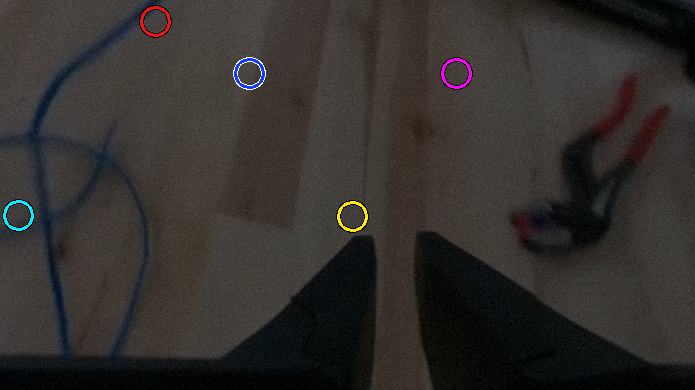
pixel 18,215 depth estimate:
0.264 metres
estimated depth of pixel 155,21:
0.350 metres
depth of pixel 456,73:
0.427 metres
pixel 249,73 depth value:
0.356 metres
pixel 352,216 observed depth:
0.330 metres
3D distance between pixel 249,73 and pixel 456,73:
0.172 metres
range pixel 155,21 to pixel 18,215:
0.159 metres
